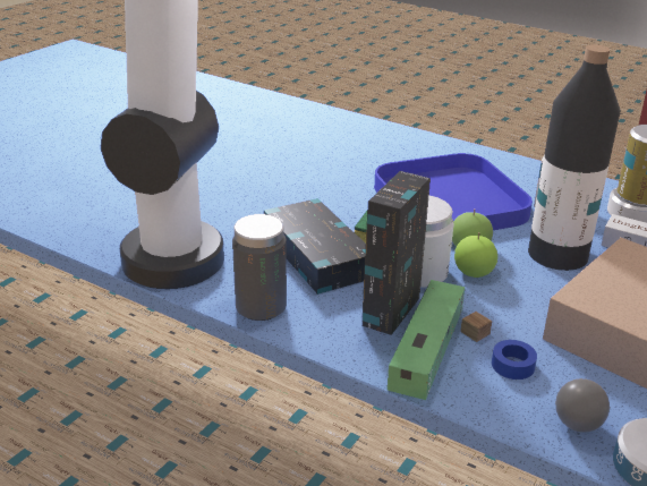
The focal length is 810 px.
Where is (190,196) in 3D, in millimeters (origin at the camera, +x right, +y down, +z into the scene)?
(-174, -61, 1068)

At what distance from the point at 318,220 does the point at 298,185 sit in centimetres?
19.8

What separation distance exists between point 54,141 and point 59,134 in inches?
1.22

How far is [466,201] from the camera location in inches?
51.63

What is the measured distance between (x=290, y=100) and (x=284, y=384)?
911 mm

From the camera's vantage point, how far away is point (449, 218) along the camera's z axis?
1.06 m

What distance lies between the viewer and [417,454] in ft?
6.72

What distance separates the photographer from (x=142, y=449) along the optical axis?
2.06 meters

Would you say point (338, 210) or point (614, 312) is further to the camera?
point (338, 210)

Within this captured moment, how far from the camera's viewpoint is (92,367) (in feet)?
7.64

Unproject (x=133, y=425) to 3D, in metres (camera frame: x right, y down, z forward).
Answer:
(-0.497, 0.477, 2.132)

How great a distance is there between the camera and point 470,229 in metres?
1.14

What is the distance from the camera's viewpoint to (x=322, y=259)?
108.1cm

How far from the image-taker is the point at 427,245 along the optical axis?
3.463 feet

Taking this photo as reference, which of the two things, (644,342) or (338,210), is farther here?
(338,210)

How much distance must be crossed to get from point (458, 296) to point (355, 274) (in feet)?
0.50
